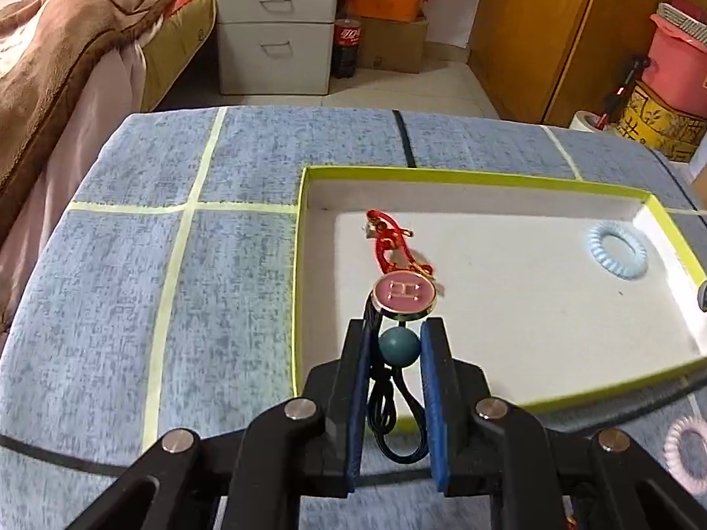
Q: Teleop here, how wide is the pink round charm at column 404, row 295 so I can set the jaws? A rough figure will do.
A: 2 centimetres
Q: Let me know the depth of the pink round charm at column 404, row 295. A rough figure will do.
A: 13 centimetres
